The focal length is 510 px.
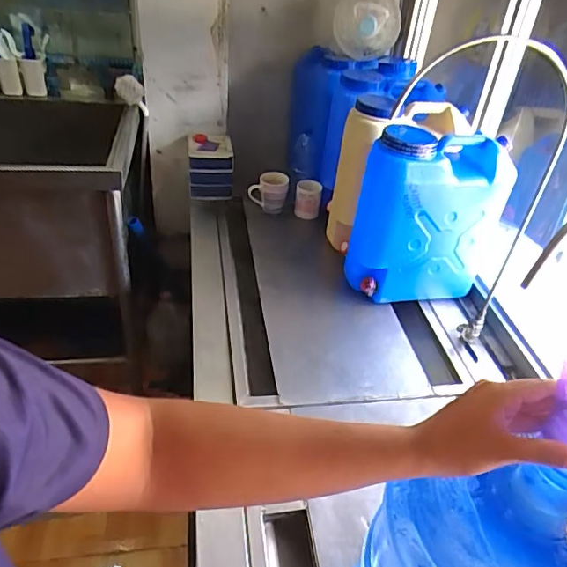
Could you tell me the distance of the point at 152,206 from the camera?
172.4 cm

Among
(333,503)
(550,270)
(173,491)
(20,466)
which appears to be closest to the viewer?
(20,466)

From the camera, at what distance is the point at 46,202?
4.093 ft

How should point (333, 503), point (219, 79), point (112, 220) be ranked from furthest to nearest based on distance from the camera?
1. point (219, 79)
2. point (112, 220)
3. point (333, 503)

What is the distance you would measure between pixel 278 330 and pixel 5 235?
2.384 feet

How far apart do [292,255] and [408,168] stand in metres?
0.49

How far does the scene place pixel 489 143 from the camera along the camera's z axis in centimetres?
112.6

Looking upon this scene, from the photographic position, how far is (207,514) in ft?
2.56

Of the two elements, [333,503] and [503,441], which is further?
[333,503]

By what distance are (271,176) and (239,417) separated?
117.4cm

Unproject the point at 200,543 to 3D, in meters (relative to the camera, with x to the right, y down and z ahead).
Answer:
(-0.125, 0.392, 0.774)

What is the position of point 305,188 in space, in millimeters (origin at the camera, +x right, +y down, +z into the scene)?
(65, -280, 1519)

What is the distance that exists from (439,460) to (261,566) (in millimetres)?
465

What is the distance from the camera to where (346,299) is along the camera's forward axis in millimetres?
1299

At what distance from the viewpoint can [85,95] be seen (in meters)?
1.62

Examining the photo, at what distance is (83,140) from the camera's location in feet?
5.08

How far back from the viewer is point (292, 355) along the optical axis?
115.6cm

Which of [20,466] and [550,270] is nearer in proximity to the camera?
[20,466]

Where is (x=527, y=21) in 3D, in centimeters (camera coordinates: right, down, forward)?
(55.6, -59.5, 115.3)

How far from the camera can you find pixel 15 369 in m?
0.29

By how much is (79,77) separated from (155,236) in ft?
1.75

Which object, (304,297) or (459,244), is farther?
(304,297)

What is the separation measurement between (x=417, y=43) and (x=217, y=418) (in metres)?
1.58
